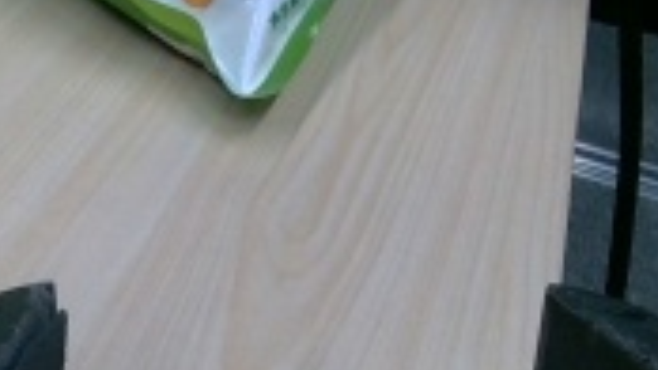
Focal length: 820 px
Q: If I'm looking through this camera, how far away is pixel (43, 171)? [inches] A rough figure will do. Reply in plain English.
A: The depth is 9 inches.
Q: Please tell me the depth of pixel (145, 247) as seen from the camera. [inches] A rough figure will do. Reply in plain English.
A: The depth is 8 inches.
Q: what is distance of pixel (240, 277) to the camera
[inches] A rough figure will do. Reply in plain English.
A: Pixel (240, 277) sits about 8 inches away.
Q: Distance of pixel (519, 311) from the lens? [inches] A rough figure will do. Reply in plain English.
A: Around 8 inches.
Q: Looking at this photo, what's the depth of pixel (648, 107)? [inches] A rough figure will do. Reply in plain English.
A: It's about 61 inches away.
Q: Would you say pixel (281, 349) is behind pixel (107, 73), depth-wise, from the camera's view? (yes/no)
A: no
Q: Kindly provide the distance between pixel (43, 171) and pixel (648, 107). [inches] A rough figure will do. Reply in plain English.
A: About 58 inches.
